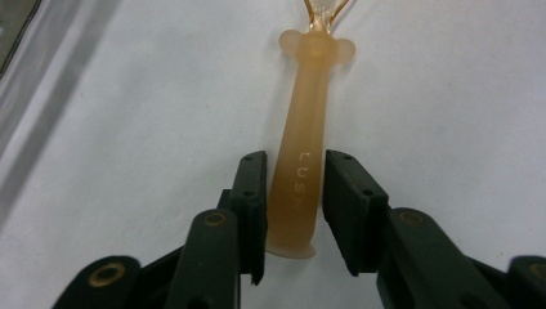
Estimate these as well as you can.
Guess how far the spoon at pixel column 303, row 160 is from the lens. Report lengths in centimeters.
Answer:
8.5 cm
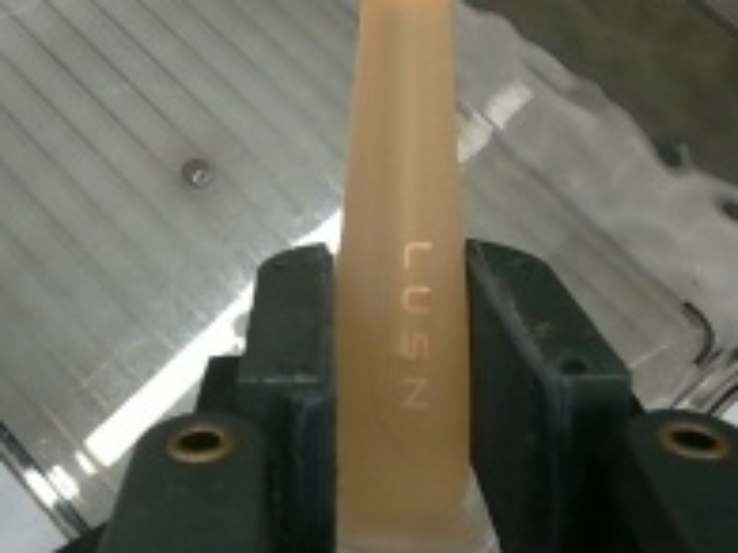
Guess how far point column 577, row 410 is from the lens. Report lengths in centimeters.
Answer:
7.0 cm
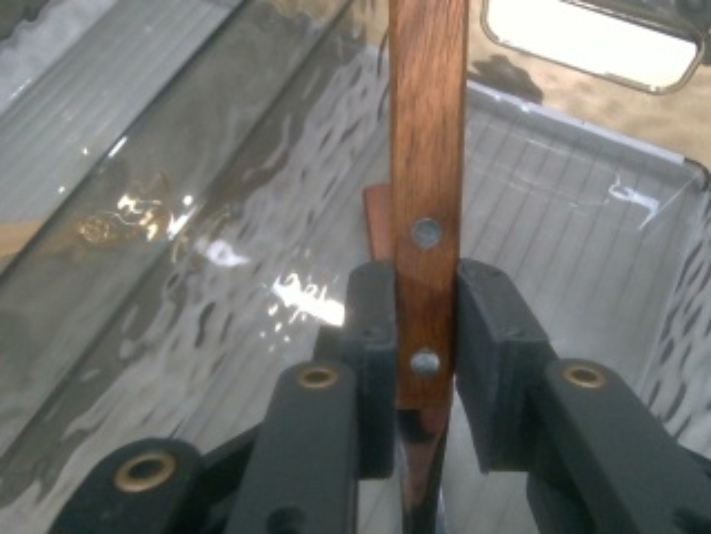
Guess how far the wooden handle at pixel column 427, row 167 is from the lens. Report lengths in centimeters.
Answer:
8.4 cm
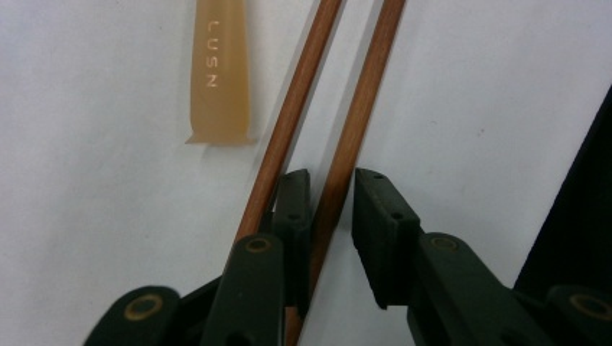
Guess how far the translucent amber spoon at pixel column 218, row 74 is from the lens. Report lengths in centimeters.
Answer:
9.4 cm
